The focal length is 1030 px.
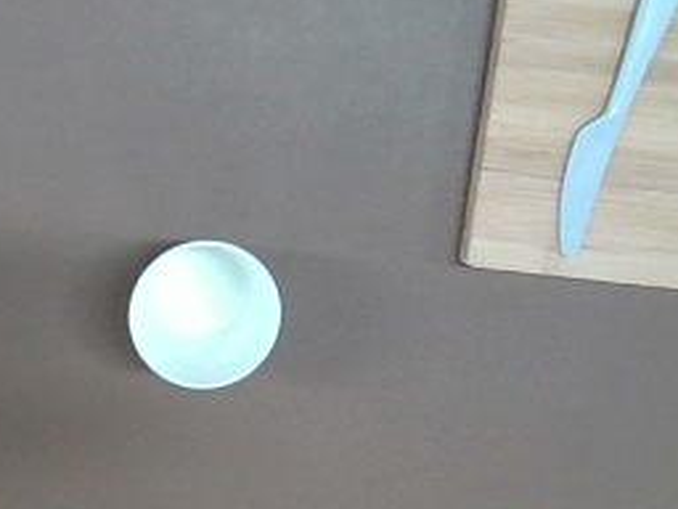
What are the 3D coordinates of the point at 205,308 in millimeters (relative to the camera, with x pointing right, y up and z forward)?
(-69, -28, 526)

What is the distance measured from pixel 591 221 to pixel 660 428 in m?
0.14

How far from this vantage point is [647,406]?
0.65m

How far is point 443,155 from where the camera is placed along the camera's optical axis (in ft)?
2.00

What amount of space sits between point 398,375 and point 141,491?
170mm

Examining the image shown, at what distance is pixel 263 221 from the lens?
599 mm

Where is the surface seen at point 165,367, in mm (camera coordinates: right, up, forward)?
(-89, -58, 521)

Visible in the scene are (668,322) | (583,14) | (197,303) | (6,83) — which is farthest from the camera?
(668,322)

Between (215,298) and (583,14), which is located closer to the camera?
(215,298)

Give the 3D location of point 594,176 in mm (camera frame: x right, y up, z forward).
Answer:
(142, 43, 614)

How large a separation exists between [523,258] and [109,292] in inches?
9.43

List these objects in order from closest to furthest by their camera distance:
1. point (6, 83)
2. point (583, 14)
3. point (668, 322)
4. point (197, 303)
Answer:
point (197, 303) → point (6, 83) → point (583, 14) → point (668, 322)

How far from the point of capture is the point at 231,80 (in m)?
0.59

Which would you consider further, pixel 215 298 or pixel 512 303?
pixel 512 303

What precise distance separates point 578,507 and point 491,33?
11.41 inches

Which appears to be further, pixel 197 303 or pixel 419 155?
pixel 419 155

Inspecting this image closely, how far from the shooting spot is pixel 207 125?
0.59 metres

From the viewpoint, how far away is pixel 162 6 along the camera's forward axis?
57.5 centimetres

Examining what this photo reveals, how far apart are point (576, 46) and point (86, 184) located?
0.28 metres

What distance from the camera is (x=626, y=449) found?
64.9 cm

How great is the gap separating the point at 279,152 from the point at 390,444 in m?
0.19

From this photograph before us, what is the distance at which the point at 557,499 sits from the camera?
0.65 meters

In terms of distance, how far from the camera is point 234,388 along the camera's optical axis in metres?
0.61
